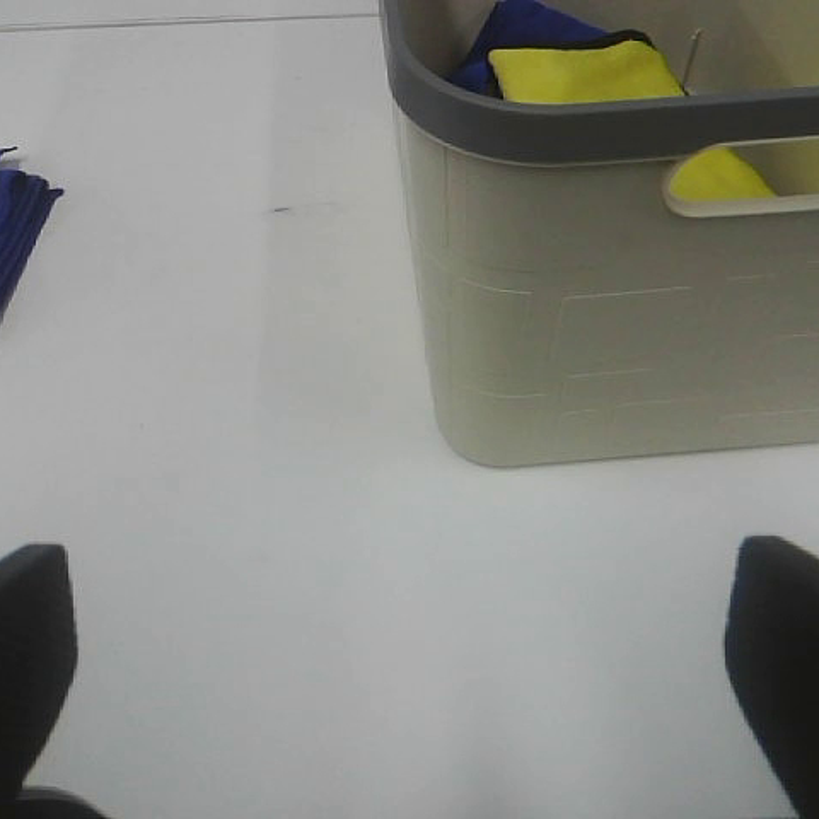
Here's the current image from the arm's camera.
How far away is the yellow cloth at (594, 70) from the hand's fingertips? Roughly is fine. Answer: Approximately 17 inches
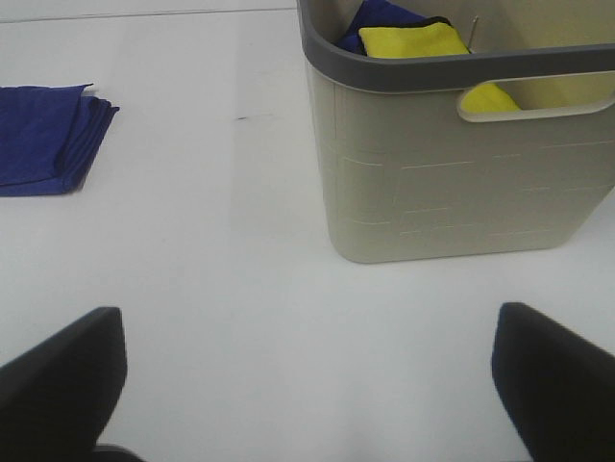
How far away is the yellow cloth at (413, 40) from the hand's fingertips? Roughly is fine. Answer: Approximately 17 inches
